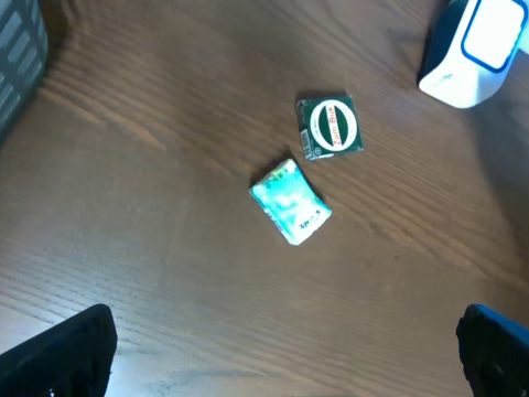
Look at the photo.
- Which way to the round label from the tool tip, left or right?
- Right!
- sideways offset the light green packet vs gripper
- Roughly 0.8 cm right.
